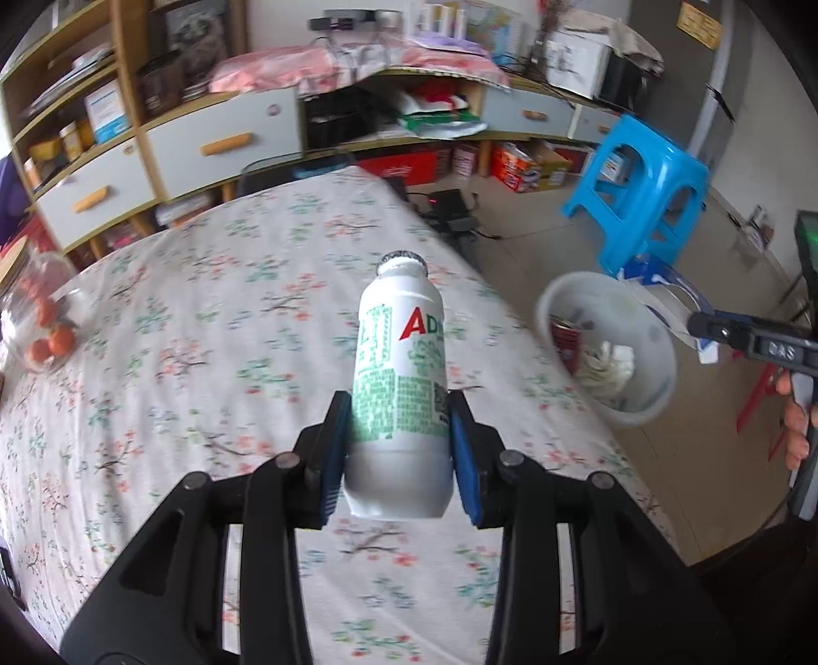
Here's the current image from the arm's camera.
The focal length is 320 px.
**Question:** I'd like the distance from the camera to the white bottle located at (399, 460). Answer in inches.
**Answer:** about 3.5in

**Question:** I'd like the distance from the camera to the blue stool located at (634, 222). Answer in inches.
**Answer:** about 26.7in

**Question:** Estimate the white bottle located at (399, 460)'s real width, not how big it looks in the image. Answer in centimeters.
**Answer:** about 3.3cm

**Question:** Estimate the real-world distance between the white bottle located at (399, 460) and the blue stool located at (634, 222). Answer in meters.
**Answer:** about 0.957m

